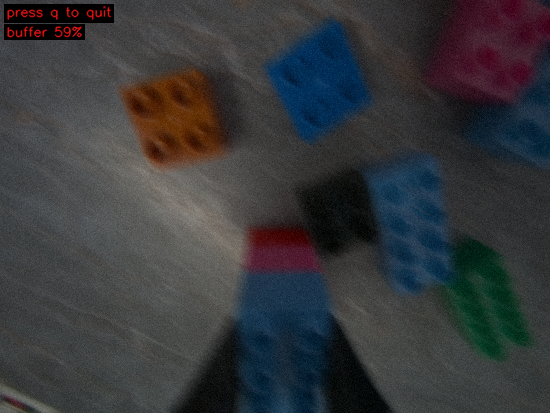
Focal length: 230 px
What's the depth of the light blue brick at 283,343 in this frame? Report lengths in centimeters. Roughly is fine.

Approximately 8 centimeters

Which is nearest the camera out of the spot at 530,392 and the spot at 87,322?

The spot at 87,322

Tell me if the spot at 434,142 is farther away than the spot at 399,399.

Nope

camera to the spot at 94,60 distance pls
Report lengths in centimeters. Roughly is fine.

Approximately 10 centimeters

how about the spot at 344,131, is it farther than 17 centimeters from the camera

Nope

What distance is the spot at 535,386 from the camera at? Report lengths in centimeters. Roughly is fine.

Approximately 18 centimeters

